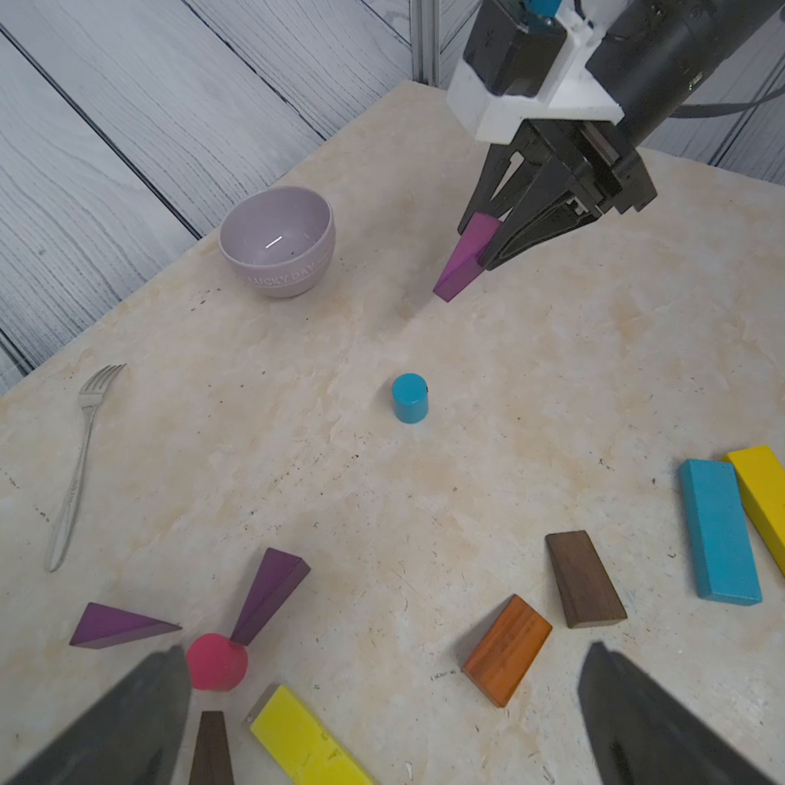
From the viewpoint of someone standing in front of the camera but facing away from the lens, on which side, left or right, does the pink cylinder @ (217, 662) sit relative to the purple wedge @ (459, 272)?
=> left
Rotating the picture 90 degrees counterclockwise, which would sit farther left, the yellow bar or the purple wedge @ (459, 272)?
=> the purple wedge
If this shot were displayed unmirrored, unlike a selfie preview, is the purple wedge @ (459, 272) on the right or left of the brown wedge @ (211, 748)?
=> right
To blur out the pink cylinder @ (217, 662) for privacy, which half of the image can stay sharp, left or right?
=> right
